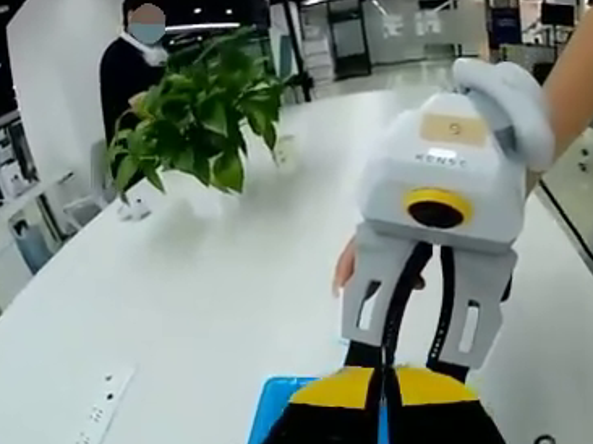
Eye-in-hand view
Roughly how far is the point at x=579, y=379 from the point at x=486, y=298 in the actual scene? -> 7.6 in.
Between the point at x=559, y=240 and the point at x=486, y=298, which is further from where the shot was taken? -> The point at x=559, y=240.
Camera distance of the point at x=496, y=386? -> 9.4 in.
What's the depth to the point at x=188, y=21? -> 189.9 in.
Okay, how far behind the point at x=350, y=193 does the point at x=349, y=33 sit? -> 184.1 in.
